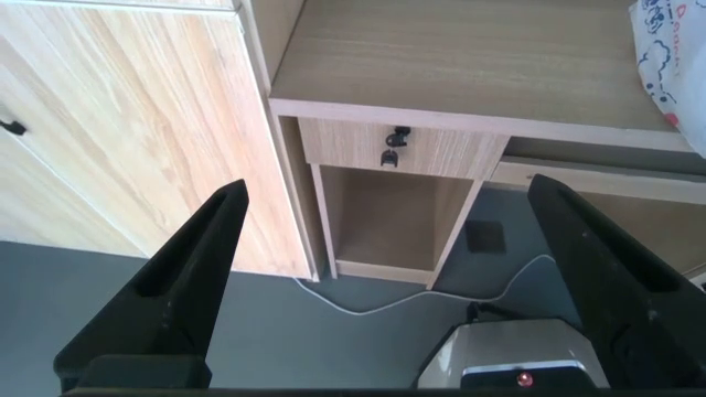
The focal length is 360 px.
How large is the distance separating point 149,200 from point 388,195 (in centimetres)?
62.4

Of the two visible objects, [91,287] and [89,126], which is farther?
[91,287]

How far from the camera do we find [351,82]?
483 mm

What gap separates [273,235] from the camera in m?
0.797

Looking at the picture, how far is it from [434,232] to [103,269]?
1.015 m

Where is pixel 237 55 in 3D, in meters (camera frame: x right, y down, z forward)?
(-0.133, -0.177, 0.422)

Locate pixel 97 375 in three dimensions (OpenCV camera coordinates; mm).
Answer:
(-46, 30, 65)

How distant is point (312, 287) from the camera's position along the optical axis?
107.9 cm

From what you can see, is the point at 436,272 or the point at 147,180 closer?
the point at 147,180

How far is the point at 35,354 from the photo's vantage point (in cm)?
99.3

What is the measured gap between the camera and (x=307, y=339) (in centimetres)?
100.3

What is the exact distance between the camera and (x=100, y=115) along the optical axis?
0.538m

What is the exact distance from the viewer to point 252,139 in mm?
541

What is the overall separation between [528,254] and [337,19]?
90.5cm

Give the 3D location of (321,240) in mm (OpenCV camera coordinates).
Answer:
(-78, 86, 941)

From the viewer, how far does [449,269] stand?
3.596ft

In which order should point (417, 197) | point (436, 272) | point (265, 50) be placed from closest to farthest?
1. point (265, 50)
2. point (436, 272)
3. point (417, 197)

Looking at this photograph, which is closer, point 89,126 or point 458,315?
point 89,126

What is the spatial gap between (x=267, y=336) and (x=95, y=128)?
2.220 feet

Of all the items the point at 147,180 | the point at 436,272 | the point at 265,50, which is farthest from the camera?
the point at 436,272

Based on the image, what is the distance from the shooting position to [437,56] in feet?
1.680

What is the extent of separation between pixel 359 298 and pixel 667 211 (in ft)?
2.585

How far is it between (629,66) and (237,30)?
0.523m
